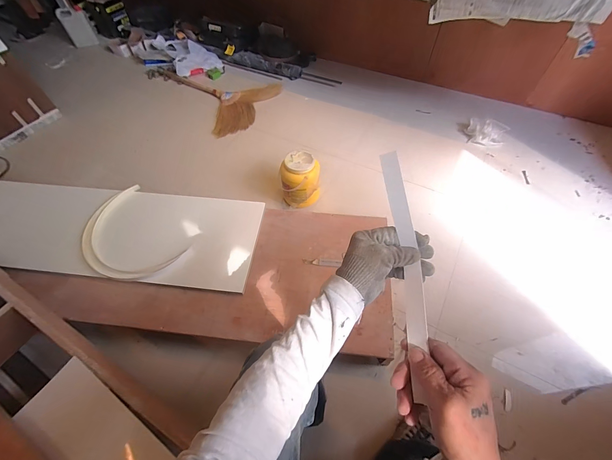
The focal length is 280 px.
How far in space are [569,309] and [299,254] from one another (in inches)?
47.63

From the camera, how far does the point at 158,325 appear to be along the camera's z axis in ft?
2.72

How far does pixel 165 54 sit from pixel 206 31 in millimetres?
316

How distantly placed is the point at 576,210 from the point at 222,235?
149.0 cm

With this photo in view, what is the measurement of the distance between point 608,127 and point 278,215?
1.76 metres

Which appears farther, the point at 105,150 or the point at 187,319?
the point at 105,150

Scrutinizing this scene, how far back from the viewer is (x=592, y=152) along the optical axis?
1.36 meters

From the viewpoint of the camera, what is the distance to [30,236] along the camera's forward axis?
1.00 m

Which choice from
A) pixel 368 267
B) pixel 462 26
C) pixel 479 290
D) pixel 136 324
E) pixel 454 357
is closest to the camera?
pixel 454 357

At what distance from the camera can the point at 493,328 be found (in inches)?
36.48

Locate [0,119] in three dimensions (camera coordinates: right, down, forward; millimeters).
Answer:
(-1529, -551, 1379)

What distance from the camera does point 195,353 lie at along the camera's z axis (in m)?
0.93

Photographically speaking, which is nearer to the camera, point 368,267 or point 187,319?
point 368,267

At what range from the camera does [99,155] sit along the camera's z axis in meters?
1.79

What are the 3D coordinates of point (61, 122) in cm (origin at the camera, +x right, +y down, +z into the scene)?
(-141.7, -62.1, 160.2)

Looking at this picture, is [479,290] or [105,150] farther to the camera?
[105,150]

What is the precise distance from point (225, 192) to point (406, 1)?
139.8cm

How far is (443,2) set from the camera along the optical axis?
3.293ft

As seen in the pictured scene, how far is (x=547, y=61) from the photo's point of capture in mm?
1328

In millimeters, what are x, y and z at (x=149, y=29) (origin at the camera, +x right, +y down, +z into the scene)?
(-1198, -1533, 2107)

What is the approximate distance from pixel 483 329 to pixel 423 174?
0.76 metres

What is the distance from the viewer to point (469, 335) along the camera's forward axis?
0.91 metres

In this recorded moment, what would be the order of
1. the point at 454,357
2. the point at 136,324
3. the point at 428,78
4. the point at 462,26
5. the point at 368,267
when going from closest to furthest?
the point at 454,357
the point at 368,267
the point at 136,324
the point at 462,26
the point at 428,78
